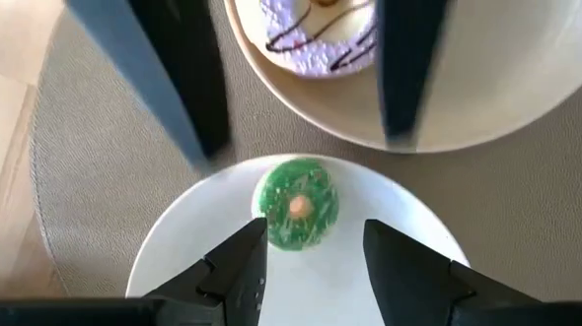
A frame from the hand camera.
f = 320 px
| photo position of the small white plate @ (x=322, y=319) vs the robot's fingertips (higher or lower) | lower |
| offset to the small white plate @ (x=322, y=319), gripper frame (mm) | 7 right, 88 down and 54 forward |
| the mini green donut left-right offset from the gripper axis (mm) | 9 left |
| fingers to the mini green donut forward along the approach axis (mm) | 51 |
